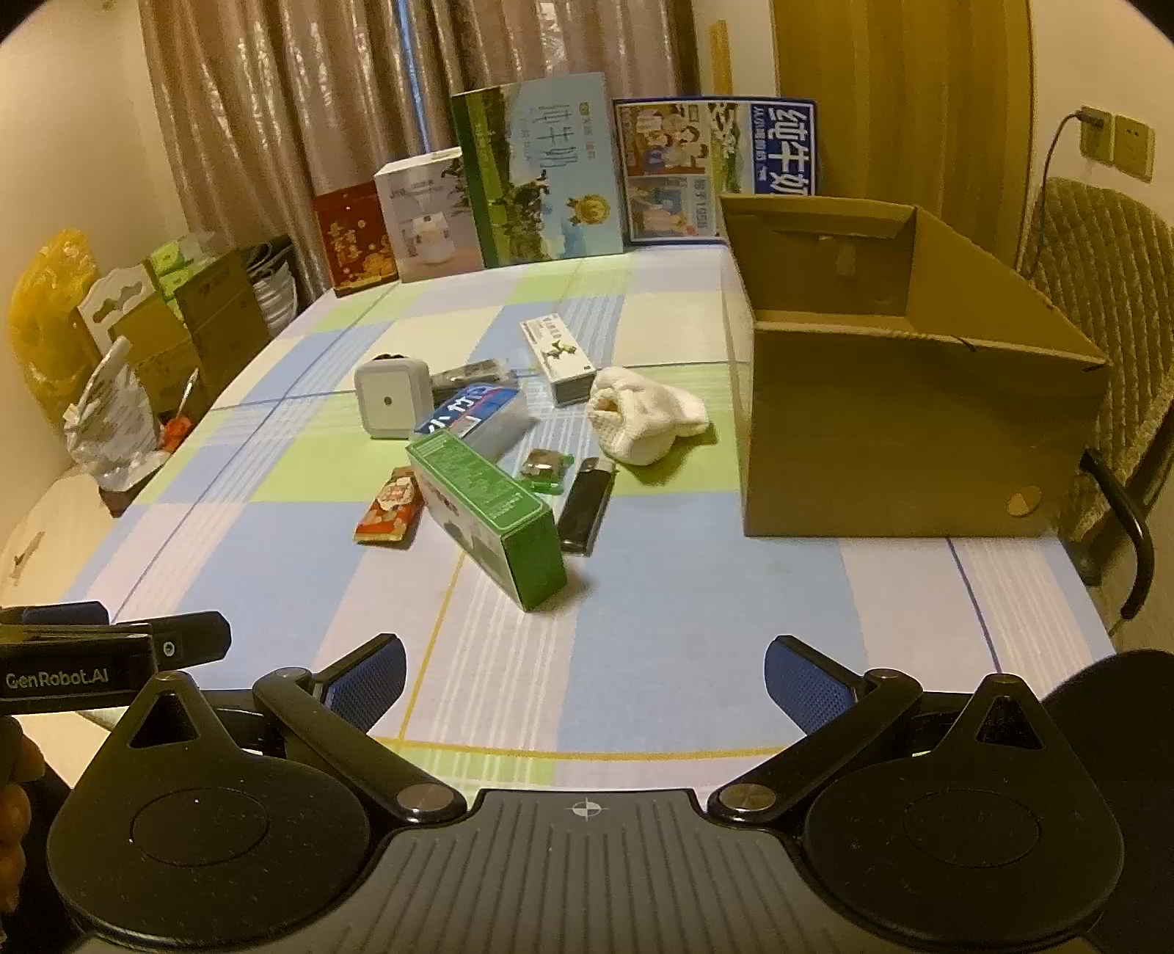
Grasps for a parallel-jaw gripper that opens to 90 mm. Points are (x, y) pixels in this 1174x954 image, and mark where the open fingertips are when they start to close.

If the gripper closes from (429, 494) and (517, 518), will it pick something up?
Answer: No

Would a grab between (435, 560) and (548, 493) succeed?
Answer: Yes

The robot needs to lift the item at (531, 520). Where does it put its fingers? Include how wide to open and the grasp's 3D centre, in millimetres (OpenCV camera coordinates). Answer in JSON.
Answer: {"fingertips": [[421, 547], [540, 484]], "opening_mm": 80, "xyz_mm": [-59, 5, 310]}

